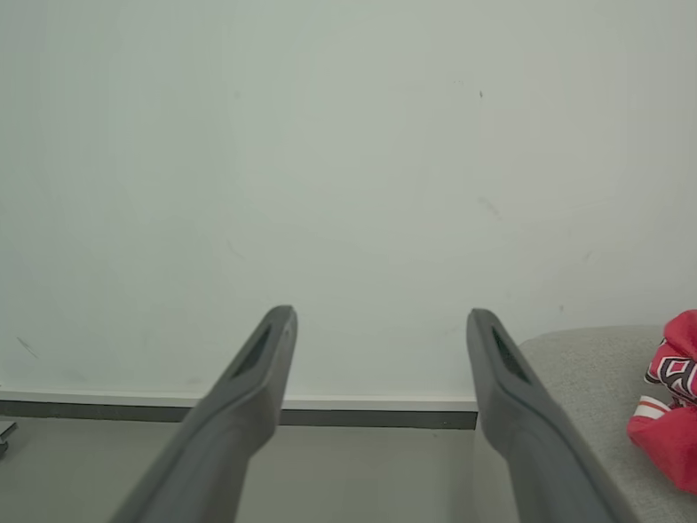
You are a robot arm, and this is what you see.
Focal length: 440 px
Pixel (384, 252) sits 71.8cm from the camera.
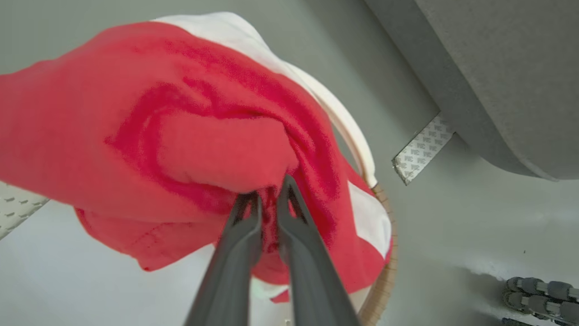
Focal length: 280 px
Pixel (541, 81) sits 26.1cm from the camera.
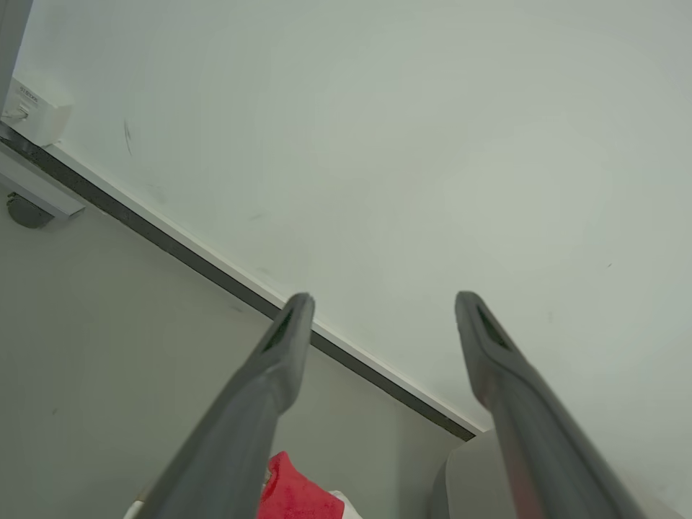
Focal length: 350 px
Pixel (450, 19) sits 53.1cm from the camera.
